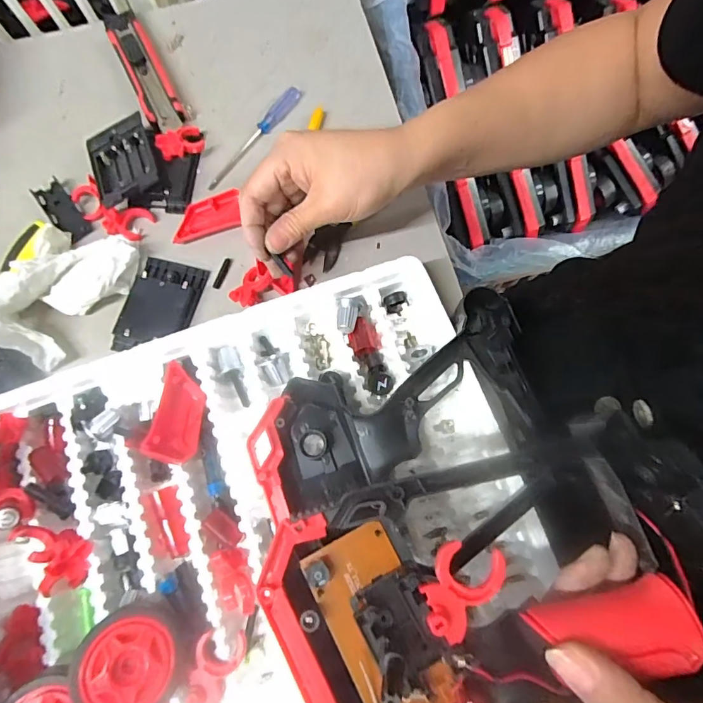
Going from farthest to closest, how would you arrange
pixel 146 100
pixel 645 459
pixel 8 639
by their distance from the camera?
pixel 146 100
pixel 8 639
pixel 645 459

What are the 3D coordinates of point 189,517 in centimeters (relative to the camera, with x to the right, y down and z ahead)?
(-10.6, 10.8, 29.4)

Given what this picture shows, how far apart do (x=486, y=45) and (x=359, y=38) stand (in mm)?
213

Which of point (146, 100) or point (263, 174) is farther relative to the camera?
point (146, 100)

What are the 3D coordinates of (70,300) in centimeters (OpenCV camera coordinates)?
(-22.4, -4.1, 35.4)

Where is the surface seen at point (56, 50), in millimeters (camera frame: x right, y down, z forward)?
(-296, -302, 442)

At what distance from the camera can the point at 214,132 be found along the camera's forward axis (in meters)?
0.408

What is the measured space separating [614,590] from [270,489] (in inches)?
7.08

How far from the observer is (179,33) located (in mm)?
437

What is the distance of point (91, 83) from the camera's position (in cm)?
42.6

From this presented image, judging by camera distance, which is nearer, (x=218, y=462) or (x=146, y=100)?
(x=218, y=462)

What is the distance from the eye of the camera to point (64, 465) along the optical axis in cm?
30.3

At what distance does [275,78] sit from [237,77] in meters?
0.038

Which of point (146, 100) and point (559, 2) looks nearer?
point (146, 100)

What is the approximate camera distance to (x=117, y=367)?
315mm

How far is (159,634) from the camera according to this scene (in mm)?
256

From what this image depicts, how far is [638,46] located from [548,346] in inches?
8.66

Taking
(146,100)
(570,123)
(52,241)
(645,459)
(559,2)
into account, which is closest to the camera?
(645,459)

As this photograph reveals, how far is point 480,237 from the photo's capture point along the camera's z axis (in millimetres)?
617

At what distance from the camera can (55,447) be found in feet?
1.011

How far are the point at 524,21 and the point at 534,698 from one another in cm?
67.6

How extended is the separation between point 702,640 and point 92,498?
335 mm

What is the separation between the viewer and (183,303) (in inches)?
13.69
